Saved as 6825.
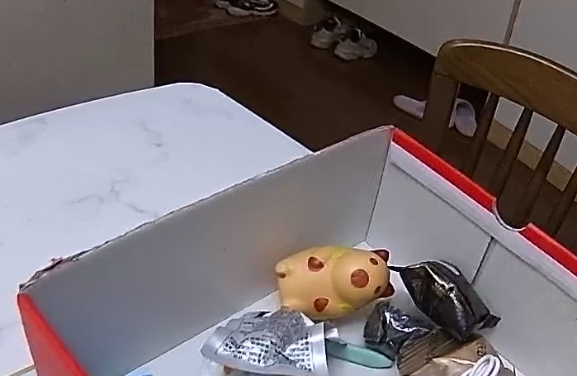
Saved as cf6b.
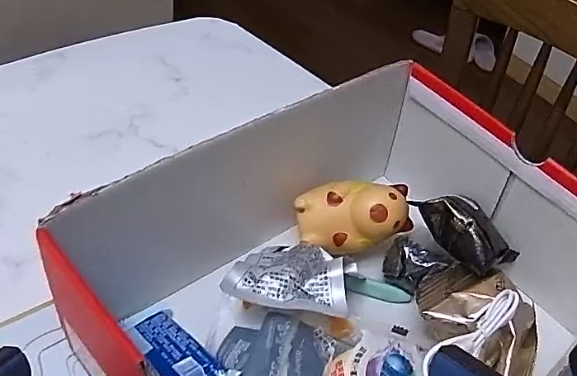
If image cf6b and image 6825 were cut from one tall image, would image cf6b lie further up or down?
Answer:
down
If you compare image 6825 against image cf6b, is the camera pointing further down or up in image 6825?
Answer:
up
